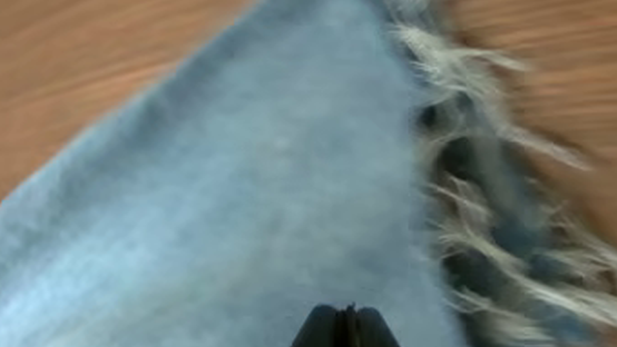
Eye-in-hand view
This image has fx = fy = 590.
Q: Distance from camera to the spot at column 559, row 255: does it exceed 60 mm?
(A) Yes (B) No
A: A
Q: Compute the depth of the spot at column 588, row 37 in camera coordinates.
(A) 14 mm (B) 30 mm (C) 63 mm (D) 131 mm
A: D
Q: What's farther from the viewpoint: the spot at column 338, row 180 or the spot at column 478, row 31?
(A) the spot at column 478, row 31 (B) the spot at column 338, row 180
A: B
Q: How far does the camera sit from the spot at column 421, row 17?
(A) 255 mm (B) 161 mm
A: B
Q: Seen from the camera, which is farther off, the spot at column 147, row 228 or the spot at column 572, row 113?
(A) the spot at column 572, row 113 (B) the spot at column 147, row 228
A: B
